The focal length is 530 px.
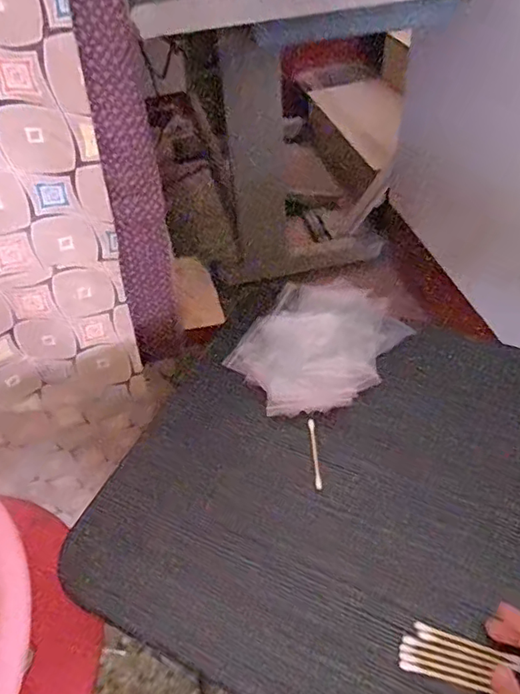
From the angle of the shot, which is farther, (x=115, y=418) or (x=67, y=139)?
(x=115, y=418)

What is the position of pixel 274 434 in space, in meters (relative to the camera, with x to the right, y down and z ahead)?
(0.013, 0.080, 0.481)

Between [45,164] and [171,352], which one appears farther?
[171,352]

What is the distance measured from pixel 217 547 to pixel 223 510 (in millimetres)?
30

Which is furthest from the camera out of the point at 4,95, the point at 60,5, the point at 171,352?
the point at 171,352

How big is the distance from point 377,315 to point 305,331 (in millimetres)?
79

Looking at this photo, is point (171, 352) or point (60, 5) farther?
point (171, 352)

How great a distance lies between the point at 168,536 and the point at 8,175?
34.1 cm

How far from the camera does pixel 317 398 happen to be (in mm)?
500

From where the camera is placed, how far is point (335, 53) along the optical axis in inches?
69.74

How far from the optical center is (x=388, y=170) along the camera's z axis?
1291 millimetres

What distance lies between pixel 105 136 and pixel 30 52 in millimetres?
85

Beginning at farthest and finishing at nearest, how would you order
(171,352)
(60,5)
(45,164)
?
(171,352) > (45,164) > (60,5)

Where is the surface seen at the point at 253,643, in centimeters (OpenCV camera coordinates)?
(-0.5, 22.2, 39.5)

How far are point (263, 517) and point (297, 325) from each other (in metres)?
0.20

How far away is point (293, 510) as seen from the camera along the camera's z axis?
44.7 cm

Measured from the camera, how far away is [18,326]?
557mm

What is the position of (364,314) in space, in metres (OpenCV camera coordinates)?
(0.111, -0.034, 0.559)

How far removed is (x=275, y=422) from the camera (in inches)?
19.21

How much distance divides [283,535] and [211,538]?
0.197ft

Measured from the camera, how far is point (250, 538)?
43.9 centimetres

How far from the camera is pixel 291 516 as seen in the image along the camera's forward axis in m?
0.45

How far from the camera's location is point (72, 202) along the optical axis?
495 mm
